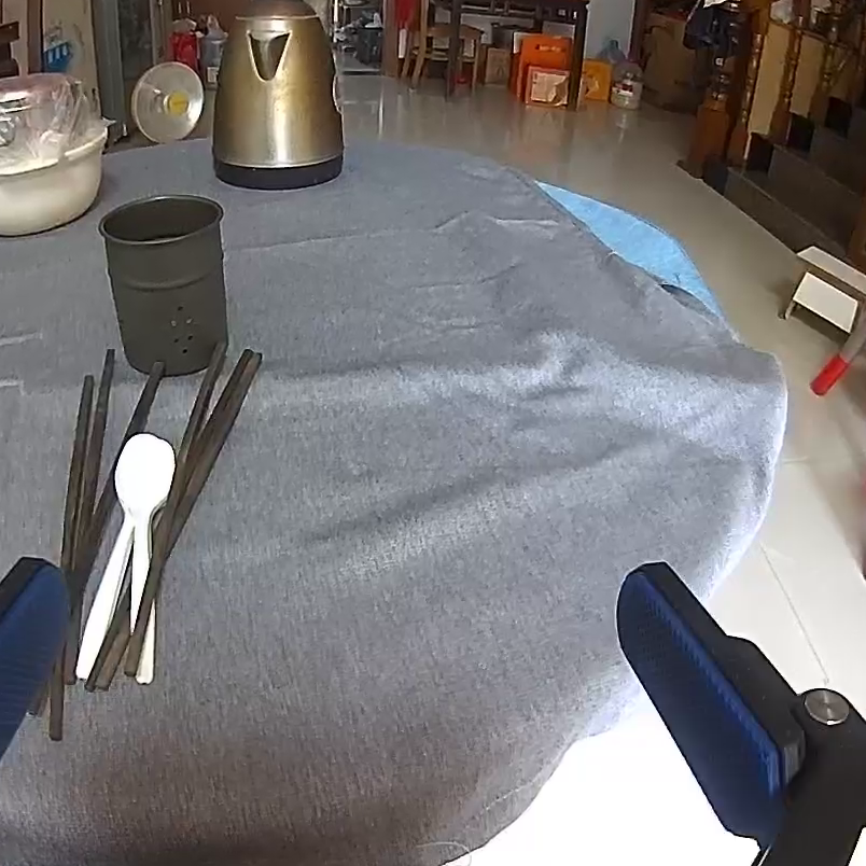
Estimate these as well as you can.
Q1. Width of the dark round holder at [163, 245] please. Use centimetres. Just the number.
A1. 7.4

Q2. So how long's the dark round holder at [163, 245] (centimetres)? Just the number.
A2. 12.3

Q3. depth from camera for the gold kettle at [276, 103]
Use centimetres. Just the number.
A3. 68.5

